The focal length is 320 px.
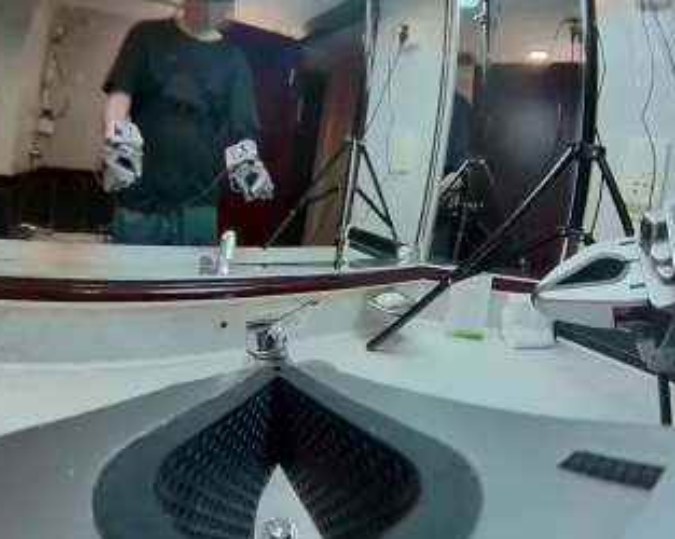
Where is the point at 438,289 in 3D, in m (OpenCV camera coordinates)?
(0.174, 0.037, 0.568)

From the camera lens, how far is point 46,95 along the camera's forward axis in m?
1.21

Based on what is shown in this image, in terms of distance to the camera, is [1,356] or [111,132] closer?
[1,356]

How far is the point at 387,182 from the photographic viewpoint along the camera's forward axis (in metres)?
1.14

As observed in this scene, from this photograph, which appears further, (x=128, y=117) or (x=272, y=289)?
(x=128, y=117)

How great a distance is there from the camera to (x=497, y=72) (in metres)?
0.85

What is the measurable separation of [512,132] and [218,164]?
3.102ft

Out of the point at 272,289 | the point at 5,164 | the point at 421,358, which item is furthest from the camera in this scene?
the point at 5,164

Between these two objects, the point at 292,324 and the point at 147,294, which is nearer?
the point at 147,294

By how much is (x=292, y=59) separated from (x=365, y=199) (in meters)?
1.39

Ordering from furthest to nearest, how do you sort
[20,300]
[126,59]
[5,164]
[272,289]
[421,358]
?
[5,164] → [126,59] → [421,358] → [272,289] → [20,300]

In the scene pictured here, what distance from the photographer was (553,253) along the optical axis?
78.8cm

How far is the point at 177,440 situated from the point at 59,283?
0.39 meters

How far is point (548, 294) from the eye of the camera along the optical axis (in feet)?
0.93

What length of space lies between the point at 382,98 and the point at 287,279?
2.925 feet

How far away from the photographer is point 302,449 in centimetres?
10.1

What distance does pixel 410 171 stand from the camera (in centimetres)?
108.3

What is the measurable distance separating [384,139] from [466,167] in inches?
12.76

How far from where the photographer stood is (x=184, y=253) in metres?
0.91

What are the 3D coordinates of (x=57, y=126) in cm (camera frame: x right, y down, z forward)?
(-162.0, -78.9, 131.8)

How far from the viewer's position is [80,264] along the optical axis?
65.9 cm

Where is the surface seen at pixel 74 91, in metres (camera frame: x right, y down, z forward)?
(-1.524, -1.006, 1.309)

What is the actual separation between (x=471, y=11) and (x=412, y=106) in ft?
1.21
